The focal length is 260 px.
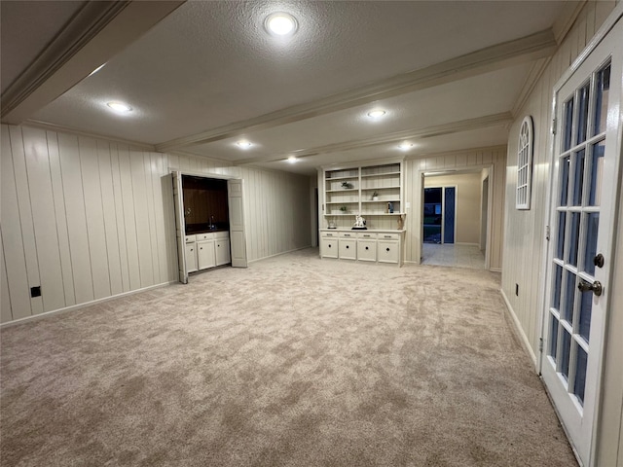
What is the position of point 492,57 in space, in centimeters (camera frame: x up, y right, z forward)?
(123, 127, 185)

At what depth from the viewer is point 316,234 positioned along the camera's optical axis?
8617 millimetres

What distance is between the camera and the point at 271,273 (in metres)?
4.99

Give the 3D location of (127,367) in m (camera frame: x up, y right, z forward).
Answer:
(-1.05, -1.45, 2.07)

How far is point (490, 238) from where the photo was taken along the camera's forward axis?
4789 millimetres

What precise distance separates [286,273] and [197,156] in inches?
109

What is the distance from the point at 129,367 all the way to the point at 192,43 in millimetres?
2408

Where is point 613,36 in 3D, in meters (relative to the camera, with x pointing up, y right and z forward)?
(0.81, 1.24, 1.08)

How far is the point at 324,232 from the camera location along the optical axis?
6266mm

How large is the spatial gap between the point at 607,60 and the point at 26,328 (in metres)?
5.04

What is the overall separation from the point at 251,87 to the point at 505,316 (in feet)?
11.3

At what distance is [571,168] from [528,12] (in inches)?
36.6

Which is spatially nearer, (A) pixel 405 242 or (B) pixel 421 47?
(B) pixel 421 47

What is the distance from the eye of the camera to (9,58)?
1.83 metres

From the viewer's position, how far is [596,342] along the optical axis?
114cm

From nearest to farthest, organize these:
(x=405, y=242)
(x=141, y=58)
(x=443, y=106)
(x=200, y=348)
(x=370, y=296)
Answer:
(x=141, y=58) < (x=200, y=348) < (x=443, y=106) < (x=370, y=296) < (x=405, y=242)

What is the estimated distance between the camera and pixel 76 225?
3.42 m

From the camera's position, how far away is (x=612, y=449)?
101 cm

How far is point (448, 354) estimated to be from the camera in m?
2.13

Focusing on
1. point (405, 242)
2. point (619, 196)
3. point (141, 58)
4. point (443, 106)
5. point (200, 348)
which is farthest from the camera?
point (405, 242)

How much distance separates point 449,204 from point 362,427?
27.5 ft

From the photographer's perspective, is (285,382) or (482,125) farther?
(482,125)

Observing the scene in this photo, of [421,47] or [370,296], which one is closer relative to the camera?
[421,47]
